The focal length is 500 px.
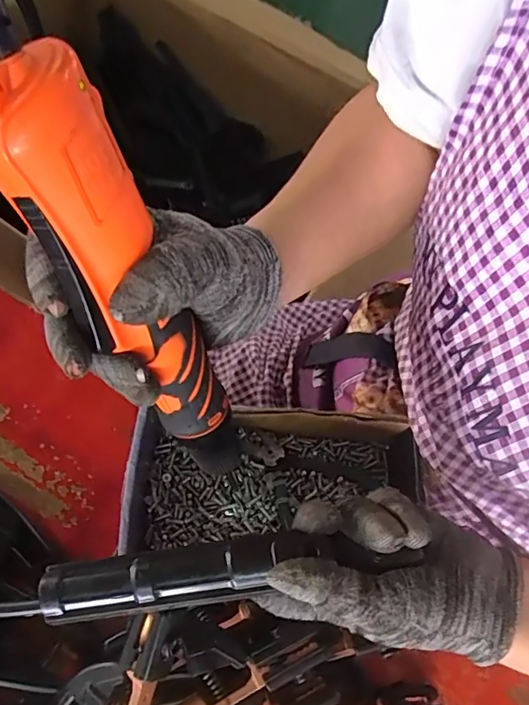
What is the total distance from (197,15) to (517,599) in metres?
0.975

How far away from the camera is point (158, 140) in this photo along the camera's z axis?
948mm

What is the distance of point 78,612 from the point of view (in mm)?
237

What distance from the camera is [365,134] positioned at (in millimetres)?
353

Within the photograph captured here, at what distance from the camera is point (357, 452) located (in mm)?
395

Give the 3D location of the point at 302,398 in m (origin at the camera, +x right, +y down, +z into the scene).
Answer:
(0.037, 0.052, 0.507)

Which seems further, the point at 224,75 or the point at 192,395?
the point at 224,75

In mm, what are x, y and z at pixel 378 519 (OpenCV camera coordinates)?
(54, 82, 234)

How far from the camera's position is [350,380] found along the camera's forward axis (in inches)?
16.98

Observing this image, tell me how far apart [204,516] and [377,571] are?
0.156m

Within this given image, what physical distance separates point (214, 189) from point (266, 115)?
0.152m

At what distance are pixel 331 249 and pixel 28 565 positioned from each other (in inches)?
11.59

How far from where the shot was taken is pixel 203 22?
940 mm

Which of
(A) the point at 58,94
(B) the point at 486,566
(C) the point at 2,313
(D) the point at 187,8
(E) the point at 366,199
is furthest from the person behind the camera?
(D) the point at 187,8

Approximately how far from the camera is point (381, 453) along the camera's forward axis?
0.396m

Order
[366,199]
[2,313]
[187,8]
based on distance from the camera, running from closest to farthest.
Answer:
[366,199] < [2,313] < [187,8]

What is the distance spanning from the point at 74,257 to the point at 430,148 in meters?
0.259

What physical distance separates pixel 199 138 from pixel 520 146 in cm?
80.7

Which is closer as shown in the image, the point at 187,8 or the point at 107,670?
the point at 107,670

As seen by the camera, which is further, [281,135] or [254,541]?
[281,135]

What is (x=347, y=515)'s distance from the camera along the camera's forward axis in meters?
0.247

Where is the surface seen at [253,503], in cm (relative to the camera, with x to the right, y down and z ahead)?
(-0.9, 11.5, 36.1)

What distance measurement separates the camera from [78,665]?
31.2 cm
